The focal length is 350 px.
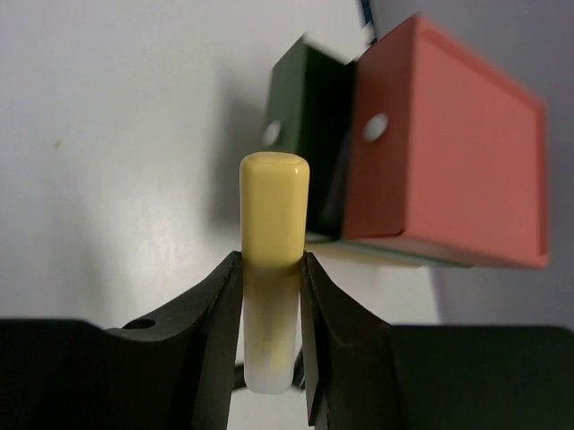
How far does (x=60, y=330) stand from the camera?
0.033m

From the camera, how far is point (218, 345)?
0.275ft

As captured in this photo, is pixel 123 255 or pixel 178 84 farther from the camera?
pixel 178 84

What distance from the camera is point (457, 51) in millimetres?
309

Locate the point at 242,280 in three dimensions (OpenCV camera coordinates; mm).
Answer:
(-16, 22, 127)

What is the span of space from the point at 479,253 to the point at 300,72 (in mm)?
227

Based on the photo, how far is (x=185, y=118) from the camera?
40.5 centimetres

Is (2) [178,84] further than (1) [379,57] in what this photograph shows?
Yes

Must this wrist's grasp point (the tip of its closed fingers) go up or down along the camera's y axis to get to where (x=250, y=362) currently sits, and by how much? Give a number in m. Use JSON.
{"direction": "down", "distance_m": 0.047}

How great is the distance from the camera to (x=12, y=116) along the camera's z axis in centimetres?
32.1

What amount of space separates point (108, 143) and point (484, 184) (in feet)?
1.201

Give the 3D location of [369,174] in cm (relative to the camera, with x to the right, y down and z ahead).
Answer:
(6.9, -3.9, 29.8)

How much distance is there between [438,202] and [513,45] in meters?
0.321

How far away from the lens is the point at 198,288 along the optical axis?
0.101m

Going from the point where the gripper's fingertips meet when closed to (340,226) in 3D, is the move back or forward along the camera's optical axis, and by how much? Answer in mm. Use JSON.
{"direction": "forward", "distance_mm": 177}

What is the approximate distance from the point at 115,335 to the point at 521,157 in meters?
0.401

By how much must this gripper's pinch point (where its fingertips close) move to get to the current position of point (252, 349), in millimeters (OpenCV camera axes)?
(-9, 40, 2)

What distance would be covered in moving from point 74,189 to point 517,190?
42.8cm

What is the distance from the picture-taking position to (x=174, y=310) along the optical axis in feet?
0.275

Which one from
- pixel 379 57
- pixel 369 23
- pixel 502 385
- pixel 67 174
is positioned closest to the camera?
pixel 502 385

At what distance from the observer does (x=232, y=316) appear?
106mm

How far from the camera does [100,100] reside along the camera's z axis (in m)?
0.361

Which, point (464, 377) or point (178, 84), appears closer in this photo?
point (464, 377)

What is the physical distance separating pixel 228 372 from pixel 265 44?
466mm

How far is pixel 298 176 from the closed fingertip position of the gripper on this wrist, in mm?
47

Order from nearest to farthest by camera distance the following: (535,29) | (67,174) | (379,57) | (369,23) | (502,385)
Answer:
1. (502,385)
2. (379,57)
3. (67,174)
4. (535,29)
5. (369,23)

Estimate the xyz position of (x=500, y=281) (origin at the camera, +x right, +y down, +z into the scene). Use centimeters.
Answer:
(31.0, 9.0, 50.7)
